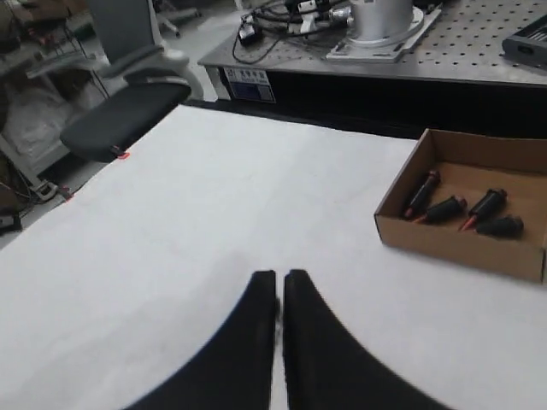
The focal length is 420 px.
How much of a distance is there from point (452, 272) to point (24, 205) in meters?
2.292

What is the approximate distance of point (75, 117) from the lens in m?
2.272

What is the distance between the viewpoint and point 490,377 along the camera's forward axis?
320 mm

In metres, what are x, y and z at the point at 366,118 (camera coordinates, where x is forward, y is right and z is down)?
(0.667, 0.138, -0.107)

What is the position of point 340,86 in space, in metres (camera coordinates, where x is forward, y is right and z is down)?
(0.679, 0.099, -0.160)

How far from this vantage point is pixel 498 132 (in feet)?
1.841

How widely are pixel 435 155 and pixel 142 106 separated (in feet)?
4.483

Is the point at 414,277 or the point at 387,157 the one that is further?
the point at 387,157

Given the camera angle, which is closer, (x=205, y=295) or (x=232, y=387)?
(x=232, y=387)

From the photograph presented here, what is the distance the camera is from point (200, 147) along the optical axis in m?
0.720

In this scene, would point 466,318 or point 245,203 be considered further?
point 245,203

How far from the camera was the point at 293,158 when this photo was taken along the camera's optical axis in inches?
24.16

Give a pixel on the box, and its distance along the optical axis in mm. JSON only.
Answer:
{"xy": [453, 248], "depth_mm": 393}

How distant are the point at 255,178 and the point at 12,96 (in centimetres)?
227.7

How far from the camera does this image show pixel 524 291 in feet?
1.189

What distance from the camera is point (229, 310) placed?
443mm

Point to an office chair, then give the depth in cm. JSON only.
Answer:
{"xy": [129, 112], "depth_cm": 162.3}

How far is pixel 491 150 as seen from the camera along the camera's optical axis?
470 mm

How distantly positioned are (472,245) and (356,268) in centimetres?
11.2
